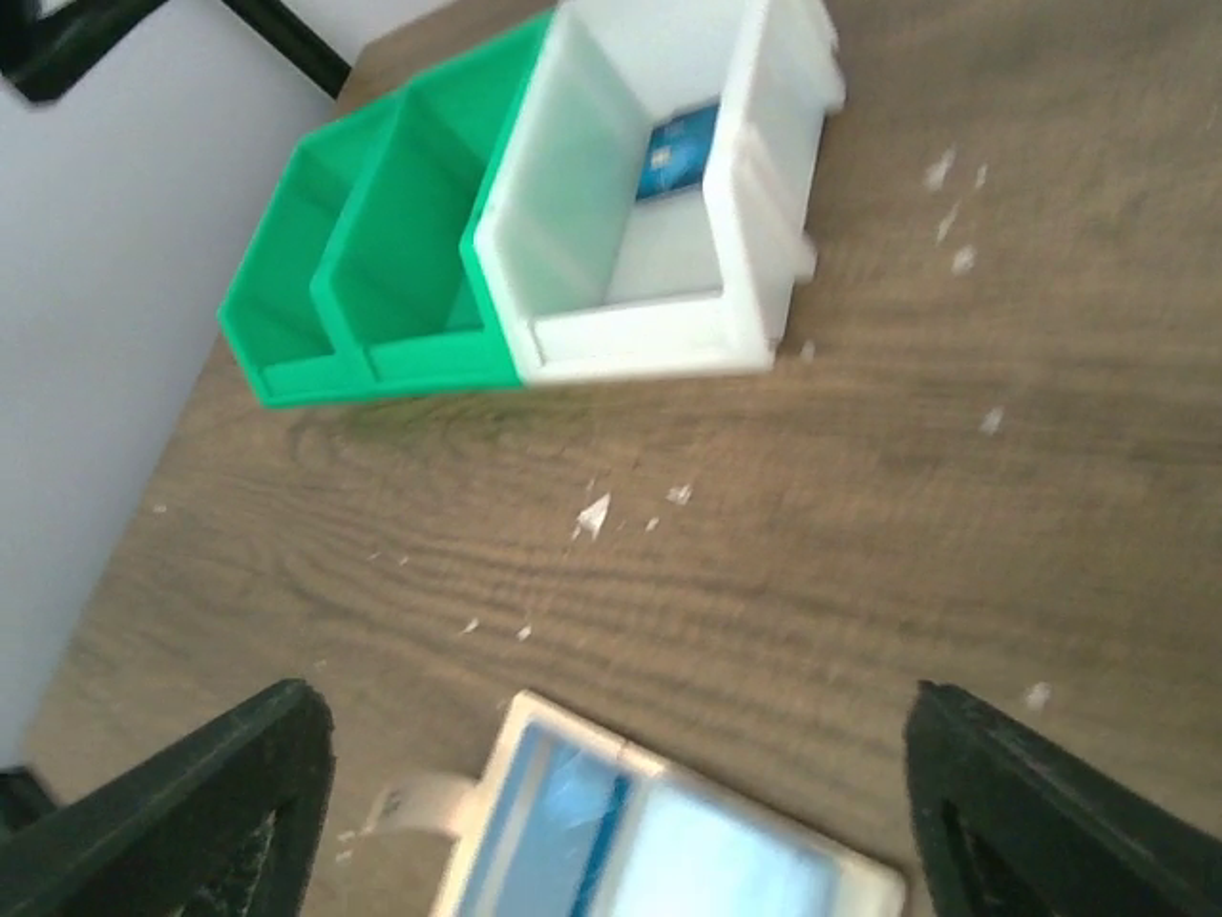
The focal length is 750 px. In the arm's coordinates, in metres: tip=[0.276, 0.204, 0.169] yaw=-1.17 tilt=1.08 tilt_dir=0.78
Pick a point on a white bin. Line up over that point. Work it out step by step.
White bin: pixel (613, 287)
Spot straight below the gripper: (943, 813)
Gap right in the image: about -0.104 m
Gap up in the image: about 0.239 m
Image right, in the arm's axes = (cos(yaw), sin(yaw)) = (cos(-1.17), sin(-1.17)) = (0.390, -0.921)
Image up, in the arm's axes = (-sin(yaw), cos(yaw)) = (0.921, 0.390)
Move = gap right * image right + gap up * image up = -0.104 * (0.390, -0.921) + 0.239 * (0.921, 0.390) = (0.180, 0.189) m
New position = tip + move = (0.276, 0.204) + (0.180, 0.189) = (0.456, 0.393) m
Distance to move = sqrt(0.180^2 + 0.189^2) = 0.261 m
Lined up to begin with (within 0.02 m)? 0.261 >= 0.02, so no
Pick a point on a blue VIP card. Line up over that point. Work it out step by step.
Blue VIP card: pixel (680, 144)
Spot straight below the gripper: (943, 813)
Gap right in the image: about -0.058 m
Gap up in the image: about 0.306 m
Image right, in the arm's axes = (cos(yaw), sin(yaw)) = (cos(-1.17), sin(-1.17)) = (0.390, -0.921)
Image up, in the arm's axes = (-sin(yaw), cos(yaw)) = (0.921, 0.390)
Move = gap right * image right + gap up * image up = -0.058 * (0.390, -0.921) + 0.306 * (0.921, 0.390) = (0.259, 0.173) m
New position = tip + move = (0.276, 0.204) + (0.259, 0.173) = (0.535, 0.377) m
Distance to move = sqrt(0.259^2 + 0.173^2) = 0.311 m
Lined up to begin with (within 0.02 m)? 0.311 >= 0.02, so no
